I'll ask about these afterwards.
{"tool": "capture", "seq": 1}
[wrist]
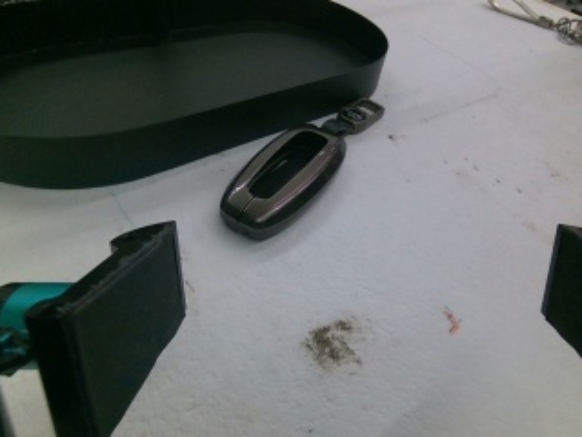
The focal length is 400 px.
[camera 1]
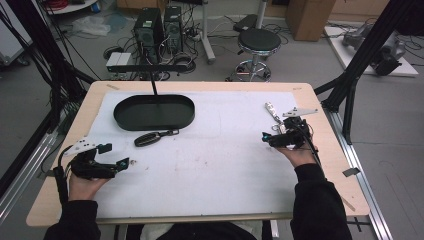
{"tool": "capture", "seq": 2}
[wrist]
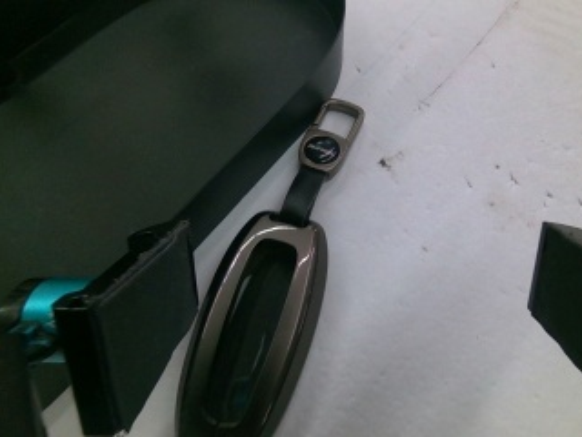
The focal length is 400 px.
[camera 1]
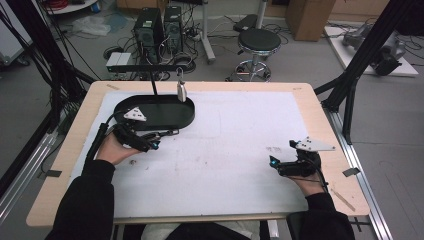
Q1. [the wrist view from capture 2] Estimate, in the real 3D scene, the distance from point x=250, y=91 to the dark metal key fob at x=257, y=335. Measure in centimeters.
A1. 12.2

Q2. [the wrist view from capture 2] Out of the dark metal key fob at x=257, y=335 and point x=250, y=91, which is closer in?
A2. dark metal key fob at x=257, y=335

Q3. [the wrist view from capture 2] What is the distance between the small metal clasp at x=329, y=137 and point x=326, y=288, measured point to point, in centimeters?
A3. 6.9

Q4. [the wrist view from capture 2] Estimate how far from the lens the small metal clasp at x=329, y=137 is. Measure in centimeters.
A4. 18.0

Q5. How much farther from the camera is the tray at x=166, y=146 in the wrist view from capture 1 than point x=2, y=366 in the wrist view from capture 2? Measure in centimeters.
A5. 14.7

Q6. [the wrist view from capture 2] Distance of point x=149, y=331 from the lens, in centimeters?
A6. 8.0

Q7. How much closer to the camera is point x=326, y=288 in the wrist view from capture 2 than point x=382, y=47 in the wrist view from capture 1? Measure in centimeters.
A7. 14.9

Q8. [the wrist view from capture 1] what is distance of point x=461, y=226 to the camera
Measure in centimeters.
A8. 21.3

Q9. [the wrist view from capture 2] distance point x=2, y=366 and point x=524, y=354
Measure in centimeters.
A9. 15.7

